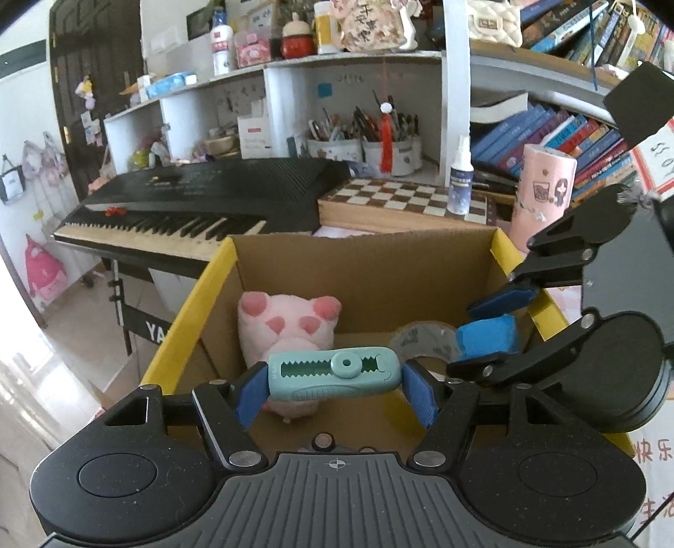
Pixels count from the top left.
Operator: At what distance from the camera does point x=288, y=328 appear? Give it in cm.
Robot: 23.4
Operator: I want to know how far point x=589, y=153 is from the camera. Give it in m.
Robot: 0.435
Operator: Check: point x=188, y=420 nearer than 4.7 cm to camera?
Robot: no
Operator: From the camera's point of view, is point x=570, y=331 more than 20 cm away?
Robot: no
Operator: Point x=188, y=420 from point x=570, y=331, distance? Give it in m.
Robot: 0.151
